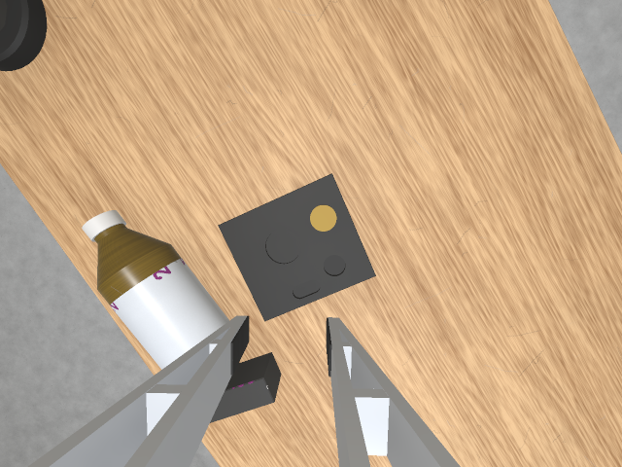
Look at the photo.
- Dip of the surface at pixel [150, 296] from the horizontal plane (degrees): 25
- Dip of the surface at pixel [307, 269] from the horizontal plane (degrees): 0
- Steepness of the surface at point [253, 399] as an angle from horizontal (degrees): 0
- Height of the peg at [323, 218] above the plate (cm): 0.8
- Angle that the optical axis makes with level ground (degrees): 81
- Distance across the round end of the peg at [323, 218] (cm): 2.4
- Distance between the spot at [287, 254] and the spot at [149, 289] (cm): 12.0
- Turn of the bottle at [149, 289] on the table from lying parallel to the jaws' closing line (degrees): 54
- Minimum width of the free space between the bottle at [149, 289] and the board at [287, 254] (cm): 2.5
